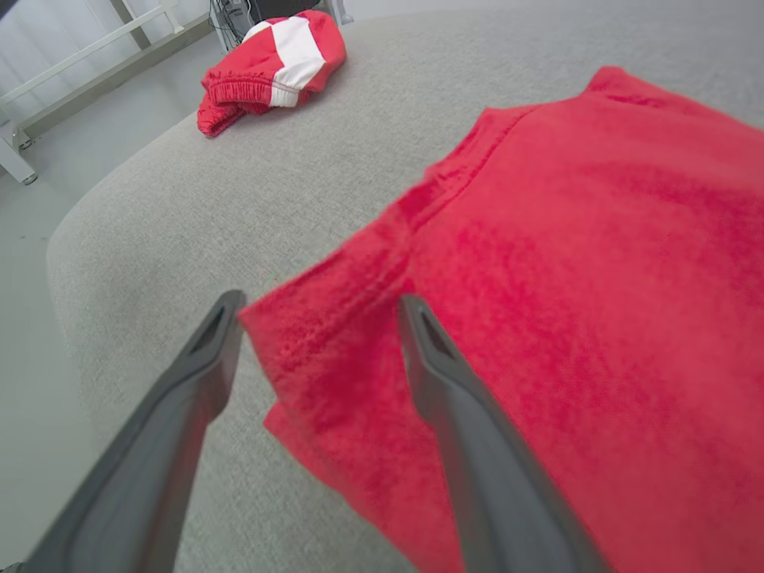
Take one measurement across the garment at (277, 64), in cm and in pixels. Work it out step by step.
Physical size ≈ 12.7 cm
Opposite edges: (205, 91), (342, 40)
Size in pixels = sqrt((342 - 205)^2 + (91 - 40)^2) = 146 px
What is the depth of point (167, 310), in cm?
22.2
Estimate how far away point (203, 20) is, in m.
2.304
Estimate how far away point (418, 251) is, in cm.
14.2
